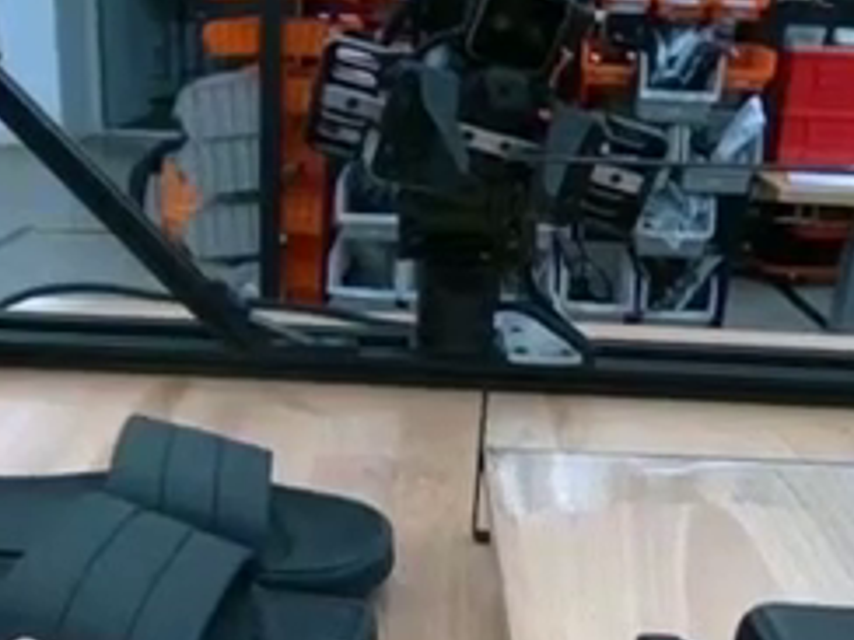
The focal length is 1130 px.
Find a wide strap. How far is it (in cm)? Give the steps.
Pixel: (187, 470)
Edges: (117, 442), (272, 505)
Size in the image = √((272 − 117)² + (505 − 442)²) = 167 px
Physical size ≈ 7.2 cm
Depth = focal length × physical size ÷ size in the image = 1130 × 7.2 ÷ 167 = 48.7 cm
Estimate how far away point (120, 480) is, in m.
0.455
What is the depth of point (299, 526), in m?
0.501
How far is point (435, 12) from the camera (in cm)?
61.3
